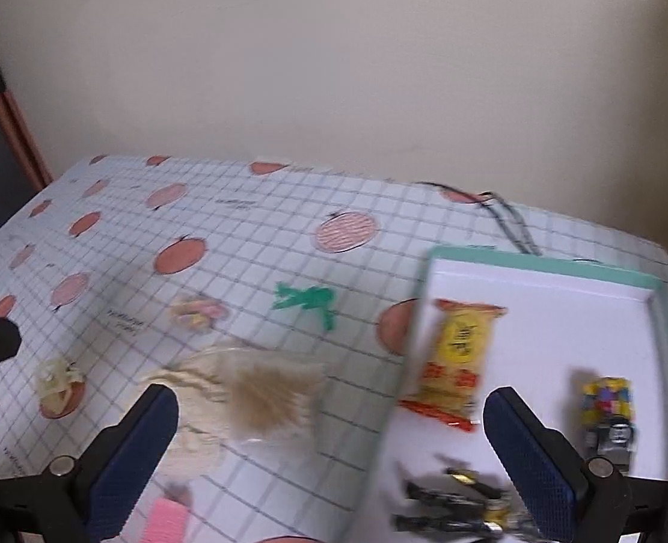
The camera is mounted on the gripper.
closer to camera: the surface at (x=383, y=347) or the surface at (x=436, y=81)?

The surface at (x=383, y=347)

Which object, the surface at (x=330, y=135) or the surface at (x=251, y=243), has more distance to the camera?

The surface at (x=330, y=135)

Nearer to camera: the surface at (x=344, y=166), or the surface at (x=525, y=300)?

The surface at (x=525, y=300)

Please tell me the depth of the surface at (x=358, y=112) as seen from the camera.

49.6 centimetres

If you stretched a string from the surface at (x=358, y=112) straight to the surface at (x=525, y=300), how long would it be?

35.1 centimetres

